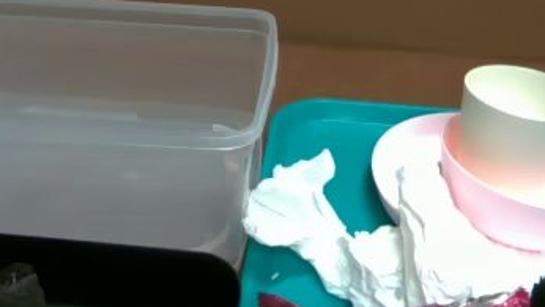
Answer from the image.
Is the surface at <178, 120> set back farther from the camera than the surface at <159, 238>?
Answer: Yes
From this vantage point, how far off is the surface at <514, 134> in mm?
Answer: ~306 mm
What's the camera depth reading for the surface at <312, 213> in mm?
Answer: ~323 mm
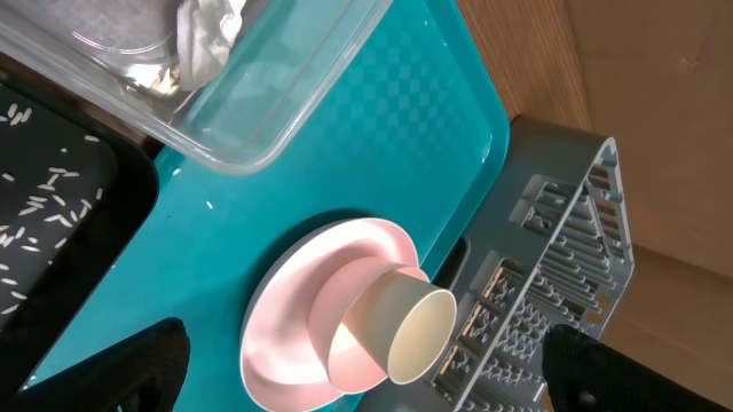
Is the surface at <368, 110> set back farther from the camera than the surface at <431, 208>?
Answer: No
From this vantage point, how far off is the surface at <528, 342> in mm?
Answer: ~671 mm
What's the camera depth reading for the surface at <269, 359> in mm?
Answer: ~307 mm
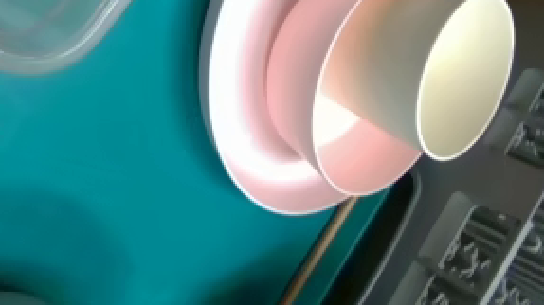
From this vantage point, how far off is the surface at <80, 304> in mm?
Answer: ~292 mm
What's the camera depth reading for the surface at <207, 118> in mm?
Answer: ~283 mm
